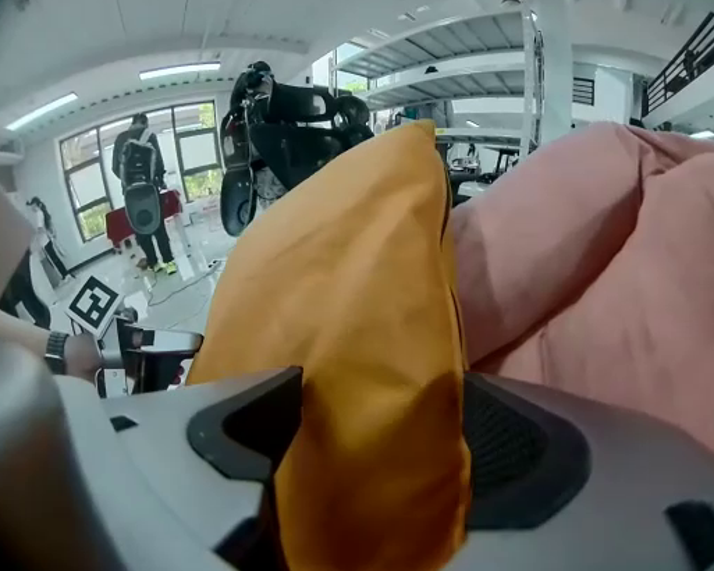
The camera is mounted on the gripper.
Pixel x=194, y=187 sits 157 in from the camera.
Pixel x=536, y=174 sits 6 in from the camera.
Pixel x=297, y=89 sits 23 in from the camera.
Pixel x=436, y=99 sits 60 in from the camera.
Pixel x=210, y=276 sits 67 in from the camera.
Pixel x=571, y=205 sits 5 in from the camera.
